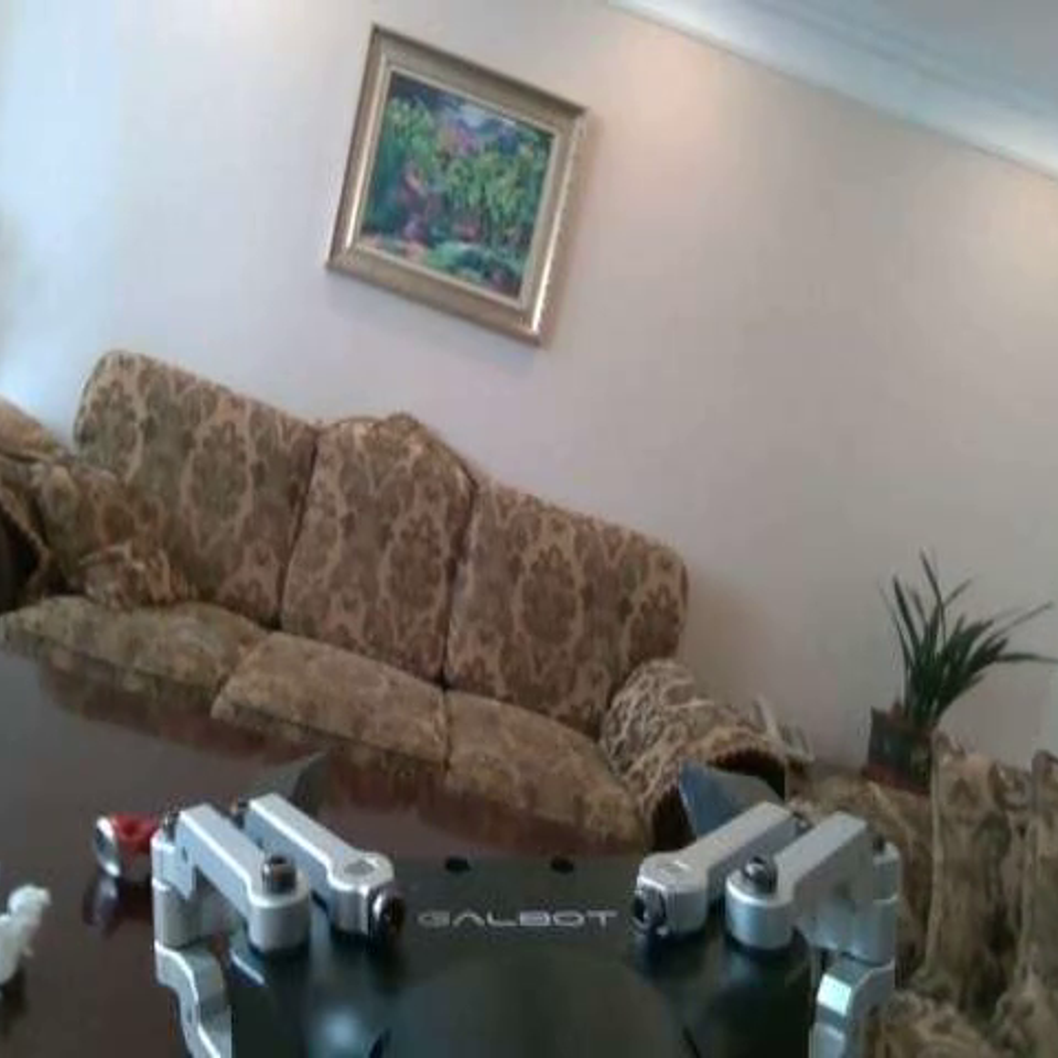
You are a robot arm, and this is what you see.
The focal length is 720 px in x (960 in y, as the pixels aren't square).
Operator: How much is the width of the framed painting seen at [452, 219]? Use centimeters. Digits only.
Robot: 77.9
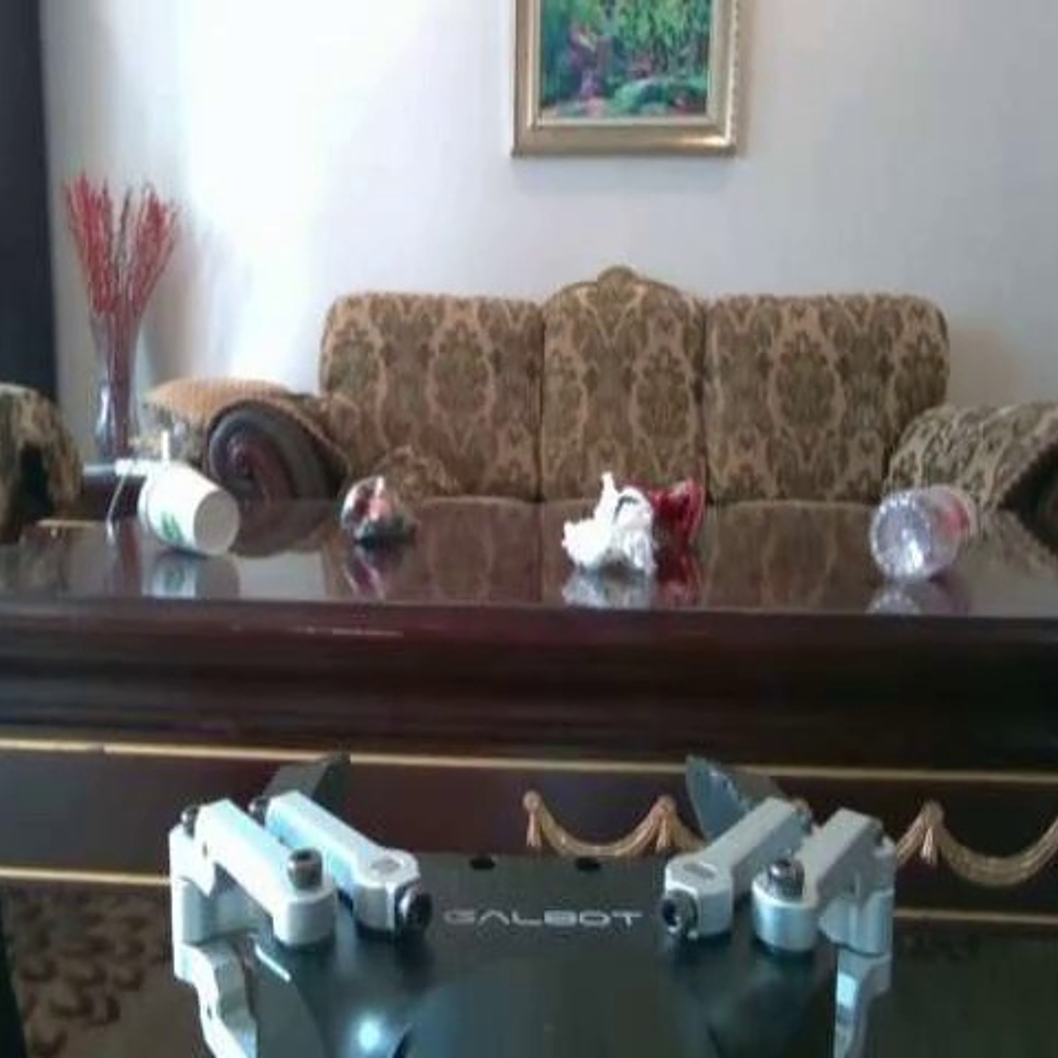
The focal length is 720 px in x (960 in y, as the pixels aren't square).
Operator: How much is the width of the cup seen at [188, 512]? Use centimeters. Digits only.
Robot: 7.5
